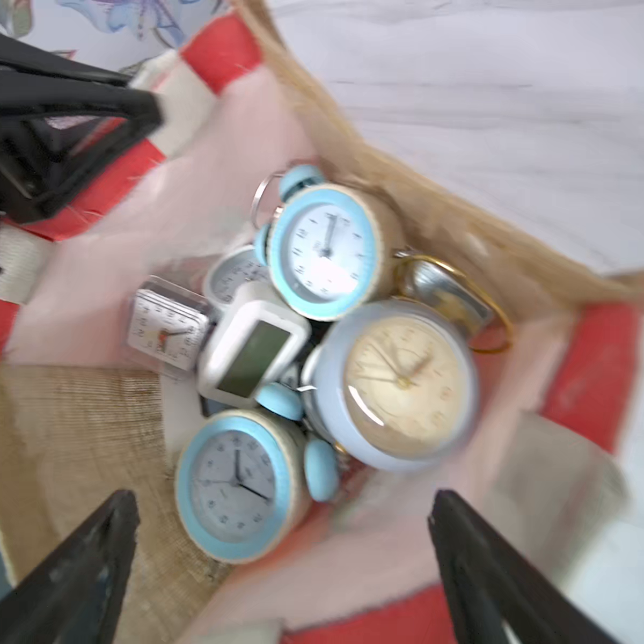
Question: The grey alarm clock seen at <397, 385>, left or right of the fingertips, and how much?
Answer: 5.8 cm to the right

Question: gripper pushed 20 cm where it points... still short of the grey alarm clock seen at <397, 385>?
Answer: no

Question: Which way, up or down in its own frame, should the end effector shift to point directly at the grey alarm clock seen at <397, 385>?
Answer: down

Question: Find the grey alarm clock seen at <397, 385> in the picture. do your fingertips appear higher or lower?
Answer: lower

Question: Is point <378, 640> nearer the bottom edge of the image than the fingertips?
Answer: yes

